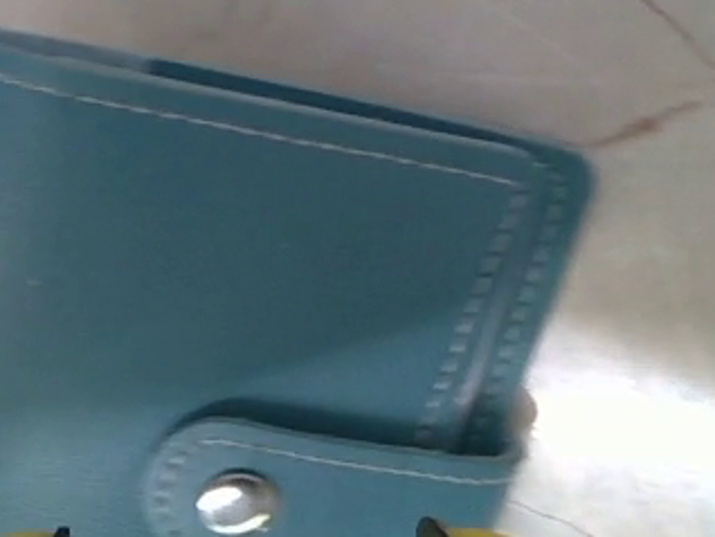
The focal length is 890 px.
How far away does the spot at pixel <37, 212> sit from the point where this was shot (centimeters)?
About 9.9 centimeters from the camera.
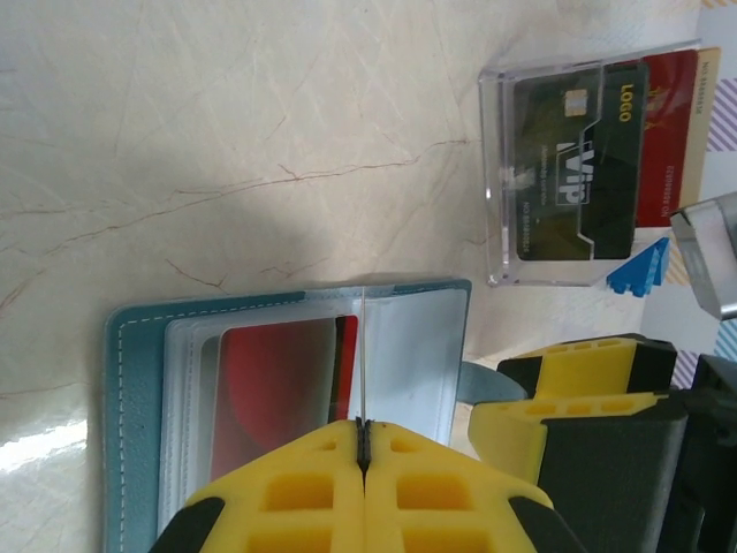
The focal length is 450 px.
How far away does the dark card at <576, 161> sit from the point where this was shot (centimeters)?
About 21.1 centimeters from the camera.
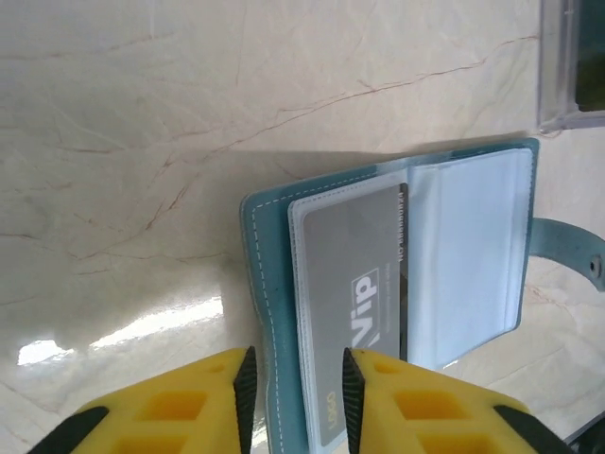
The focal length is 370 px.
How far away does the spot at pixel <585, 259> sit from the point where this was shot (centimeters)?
About 16.1 centimeters from the camera.
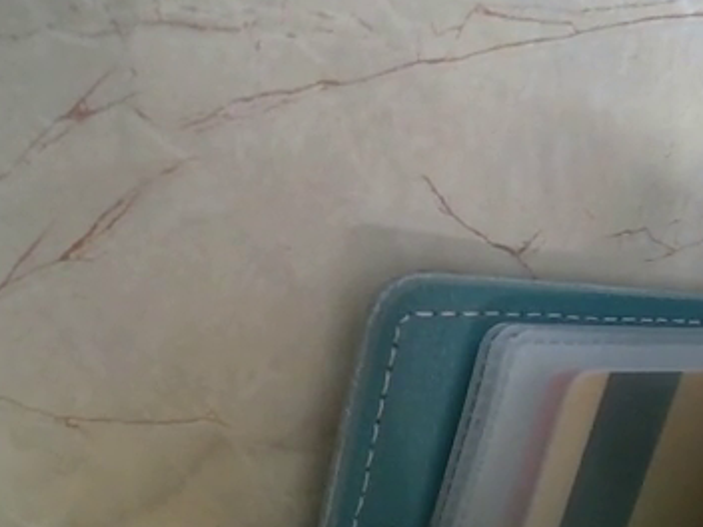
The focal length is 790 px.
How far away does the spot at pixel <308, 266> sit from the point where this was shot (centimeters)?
About 8.0 centimeters from the camera.
